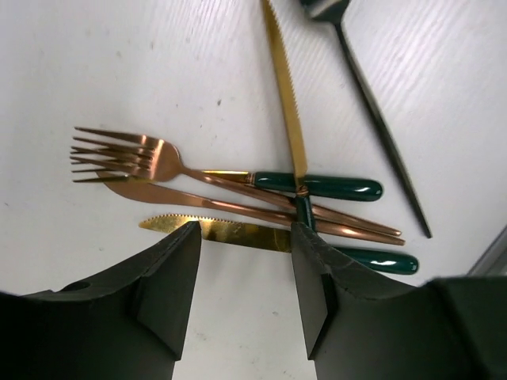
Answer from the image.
gripper tip distance to the knife seen at (217, 229) ... 6.9 centimetres
side offset the copper fork seen at (150, 158) ... 6.0 centimetres left
camera depth of the copper fork seen at (150, 158) ... 19.5 centimetres
